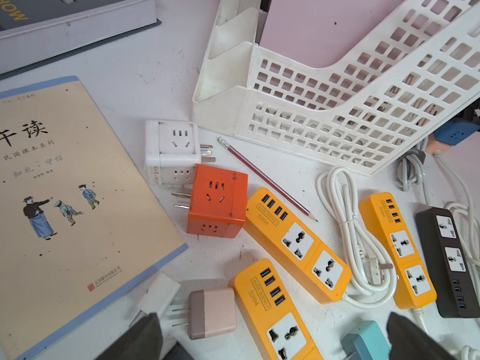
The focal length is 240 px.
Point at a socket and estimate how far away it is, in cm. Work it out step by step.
Position in the image: (273, 226)
Edge pixels: (280, 264), (312, 231)
Apparent size = √((312 - 280)² + (264 - 231)²) = 46 px
Physical size ≈ 5.5 cm
Depth = focal length · physical size / apparent size = 240 · 5.5 / 46 = 28.7 cm
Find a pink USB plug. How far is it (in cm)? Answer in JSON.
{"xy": [211, 304], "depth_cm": 24.4}
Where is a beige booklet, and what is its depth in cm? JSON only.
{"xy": [55, 221], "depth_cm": 24.6}
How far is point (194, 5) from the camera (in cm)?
46.2
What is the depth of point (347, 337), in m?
0.29
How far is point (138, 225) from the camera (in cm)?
27.1
